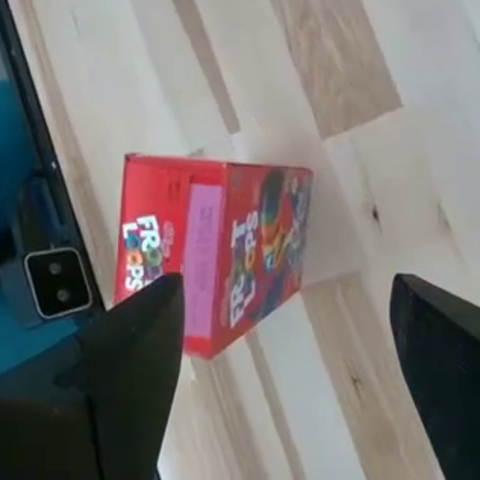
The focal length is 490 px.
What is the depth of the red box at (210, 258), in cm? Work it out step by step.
True span ≈ 7.1 cm
Edge pixels: (201, 358), (219, 161)
Apparent span = √((219 - 201)² + (358 - 161)²) = 198 px
Depth = focal length × true span / apparent span = 490 × 7.1 / 198 = 17.6 cm
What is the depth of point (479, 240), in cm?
24.6
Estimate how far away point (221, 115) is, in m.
0.303
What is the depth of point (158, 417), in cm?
8.6
